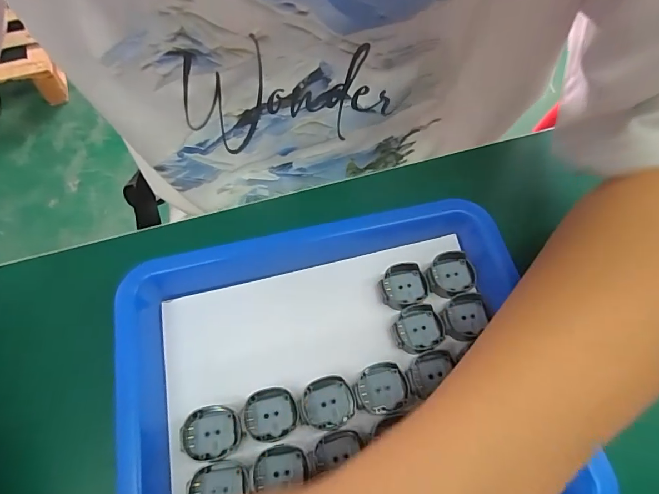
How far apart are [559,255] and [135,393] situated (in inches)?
8.75

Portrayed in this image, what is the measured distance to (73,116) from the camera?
4.148 feet

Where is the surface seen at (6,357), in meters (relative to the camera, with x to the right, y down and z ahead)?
(-0.195, 0.067, 0.242)

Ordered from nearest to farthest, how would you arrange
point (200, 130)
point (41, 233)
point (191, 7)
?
point (191, 7) → point (200, 130) → point (41, 233)

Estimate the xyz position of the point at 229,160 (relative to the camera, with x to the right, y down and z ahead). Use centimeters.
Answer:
(-6.9, -6.0, 27.7)

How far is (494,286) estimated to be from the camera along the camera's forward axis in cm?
22.8

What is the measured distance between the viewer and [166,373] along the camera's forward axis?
0.220 metres

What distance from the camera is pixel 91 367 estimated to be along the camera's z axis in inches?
10.52

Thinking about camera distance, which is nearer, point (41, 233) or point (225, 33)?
point (225, 33)

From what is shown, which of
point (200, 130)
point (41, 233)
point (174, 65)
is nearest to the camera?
point (174, 65)

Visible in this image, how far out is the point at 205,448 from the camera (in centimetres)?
19.8

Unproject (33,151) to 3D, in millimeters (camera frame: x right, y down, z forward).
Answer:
(-898, -290, 1215)

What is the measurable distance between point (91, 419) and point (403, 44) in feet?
0.965

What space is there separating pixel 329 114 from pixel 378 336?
145mm

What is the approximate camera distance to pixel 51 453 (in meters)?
0.234

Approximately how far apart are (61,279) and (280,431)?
0.187 meters

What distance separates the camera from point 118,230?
43.75 inches

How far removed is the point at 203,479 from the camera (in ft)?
0.630

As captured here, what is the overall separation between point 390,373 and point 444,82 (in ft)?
0.603

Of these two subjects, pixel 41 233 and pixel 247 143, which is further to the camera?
pixel 41 233

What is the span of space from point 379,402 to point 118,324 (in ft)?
0.468

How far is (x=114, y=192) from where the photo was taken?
1.170 m

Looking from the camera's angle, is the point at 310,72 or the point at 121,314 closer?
the point at 121,314
